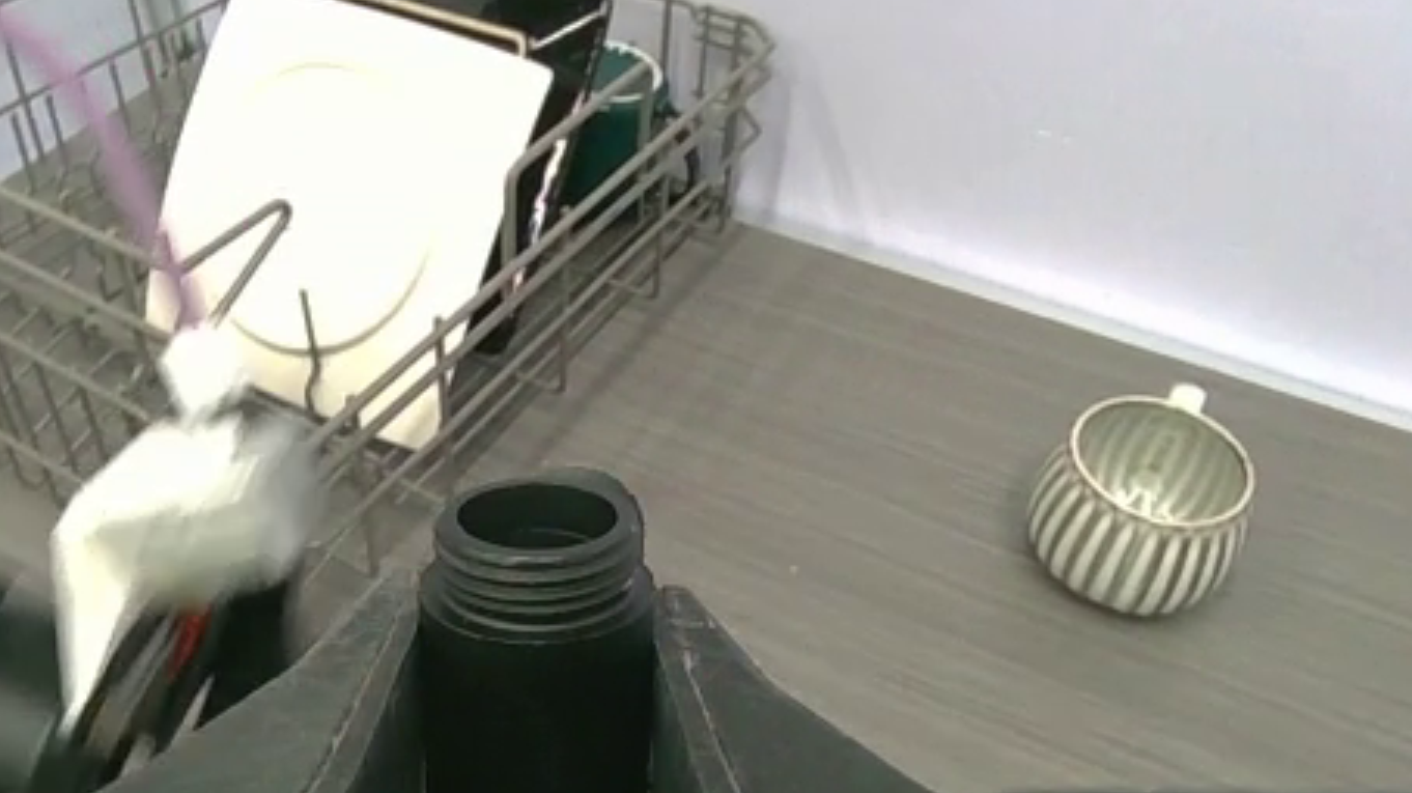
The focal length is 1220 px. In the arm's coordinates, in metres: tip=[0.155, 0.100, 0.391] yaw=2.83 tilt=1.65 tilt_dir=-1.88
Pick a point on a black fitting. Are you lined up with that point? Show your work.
Black fitting: at (533, 779)
Where the gripper would land if lowered straight down: (535, 611)
Offset right in the image ≈ 0.001 m
Offset up in the image ≈ -0.030 m
Image right, in the arm's axes = (cos(yaw), sin(yaw)) = (cos(2.83), sin(2.83)) = (-0.952, 0.307)
Image up, in the arm's axes = (-sin(yaw), cos(yaw)) = (-0.307, -0.952)
Move = offset right × image right + offset up × image up = 0.001 × (-0.952, 0.307) + (-0.030) × (-0.307, -0.952) = (0.008, 0.029) m
Goal = tip + move = (0.155, 0.100) + (0.008, 0.029) = (0.163, 0.129) m
Distance to move = √(0.008² + 0.029²) = 0.030 m
Lined up (within 0.02 m)? 0.030 ≥ 0.02, so no
